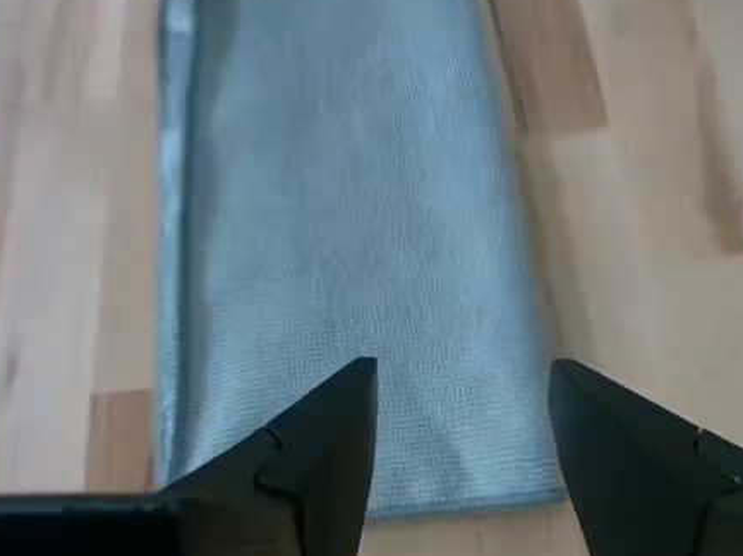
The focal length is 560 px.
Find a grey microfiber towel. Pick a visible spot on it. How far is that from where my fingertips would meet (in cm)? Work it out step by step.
Where the fingertips would meet: pixel (474, 386), depth ≈ 11.0 cm
Grey microfiber towel: pixel (344, 253), depth ≈ 22.6 cm
Ahead = object depth − fingertip depth = 22.6 − 11.0 = 11.6 cm
Right of the fingertips ≈ -4.2 cm
Down from the fingertips ≈ -3.4 cm
Total distance = √(ahead² + right² + down²) = √(11.6² + (-4.2)² + (-3.4)²) = 12.8 cm
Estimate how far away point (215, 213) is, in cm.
23.5
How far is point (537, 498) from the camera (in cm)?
19.1
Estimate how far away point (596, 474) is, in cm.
8.5
